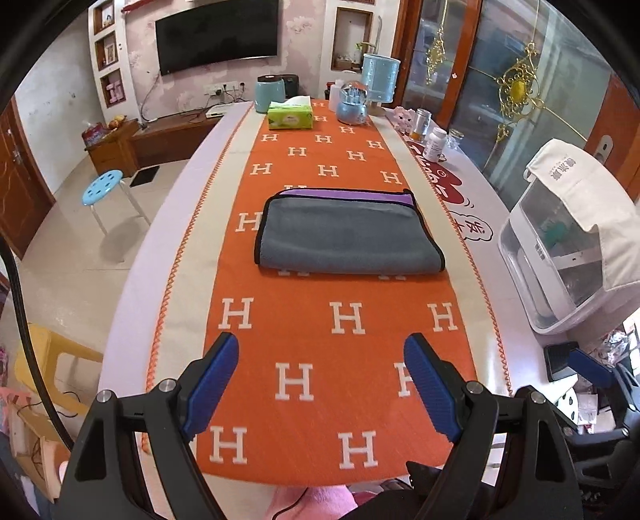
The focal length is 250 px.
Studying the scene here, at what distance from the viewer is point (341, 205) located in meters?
0.442

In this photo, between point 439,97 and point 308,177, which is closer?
point 308,177

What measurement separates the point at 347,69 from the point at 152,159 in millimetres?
1968

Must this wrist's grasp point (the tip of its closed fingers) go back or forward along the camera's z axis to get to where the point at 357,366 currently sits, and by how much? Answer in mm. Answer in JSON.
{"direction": "forward", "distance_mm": 160}

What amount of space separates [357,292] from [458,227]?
0.295 metres

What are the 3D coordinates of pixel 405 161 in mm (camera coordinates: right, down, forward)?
(237, -299, 596)

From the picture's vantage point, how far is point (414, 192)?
514mm

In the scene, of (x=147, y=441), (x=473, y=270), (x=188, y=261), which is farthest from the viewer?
(x=473, y=270)

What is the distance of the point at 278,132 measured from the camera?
64.3cm

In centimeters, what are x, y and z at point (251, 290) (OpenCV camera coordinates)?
(-9.6, 2.8, 34.2)

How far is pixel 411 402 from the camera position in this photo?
264mm

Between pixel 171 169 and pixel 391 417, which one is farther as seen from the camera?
pixel 171 169

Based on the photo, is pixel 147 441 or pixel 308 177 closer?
pixel 147 441

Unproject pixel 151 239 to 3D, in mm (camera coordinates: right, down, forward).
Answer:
(-314, -60, 385)

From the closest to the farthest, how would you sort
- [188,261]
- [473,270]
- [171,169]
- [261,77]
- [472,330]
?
[472,330], [188,261], [473,270], [261,77], [171,169]

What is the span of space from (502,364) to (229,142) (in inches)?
31.86

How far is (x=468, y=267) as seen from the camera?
1.309 ft

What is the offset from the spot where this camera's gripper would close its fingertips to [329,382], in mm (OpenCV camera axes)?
(14, 101, 147)

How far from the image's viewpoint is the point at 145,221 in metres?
1.445

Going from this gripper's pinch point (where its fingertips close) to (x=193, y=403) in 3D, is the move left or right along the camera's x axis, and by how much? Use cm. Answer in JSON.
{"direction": "left", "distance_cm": 4.0}

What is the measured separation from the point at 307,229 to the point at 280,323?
0.163m

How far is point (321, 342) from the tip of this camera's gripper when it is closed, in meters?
0.185

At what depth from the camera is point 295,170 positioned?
0.521 meters

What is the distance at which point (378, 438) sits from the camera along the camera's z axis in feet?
0.779

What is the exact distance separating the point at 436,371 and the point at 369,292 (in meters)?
0.276

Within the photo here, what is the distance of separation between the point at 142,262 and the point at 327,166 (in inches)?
17.53

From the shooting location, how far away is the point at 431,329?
0.324 meters
